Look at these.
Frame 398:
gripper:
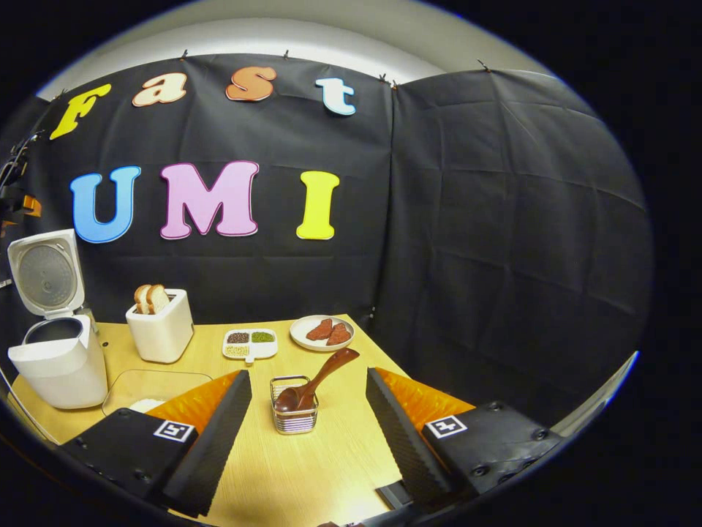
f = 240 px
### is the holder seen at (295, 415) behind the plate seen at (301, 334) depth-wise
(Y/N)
N.

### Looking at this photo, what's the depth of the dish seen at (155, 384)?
331 millimetres.

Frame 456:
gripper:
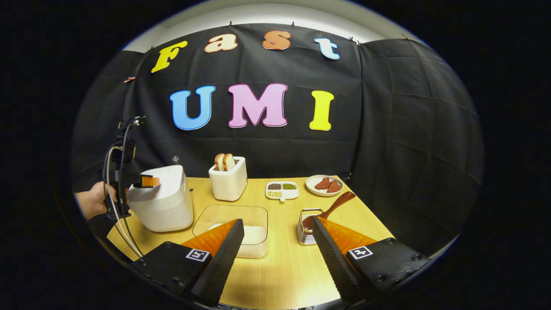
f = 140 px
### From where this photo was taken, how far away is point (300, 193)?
663 millimetres.

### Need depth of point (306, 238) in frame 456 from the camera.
336 millimetres.

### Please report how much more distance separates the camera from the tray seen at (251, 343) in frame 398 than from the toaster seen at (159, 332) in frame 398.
198 millimetres.

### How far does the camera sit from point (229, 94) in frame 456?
756 millimetres.

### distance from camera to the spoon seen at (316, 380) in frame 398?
336 millimetres.

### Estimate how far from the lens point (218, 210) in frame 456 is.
405 millimetres.

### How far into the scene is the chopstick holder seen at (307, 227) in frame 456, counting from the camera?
346 millimetres.

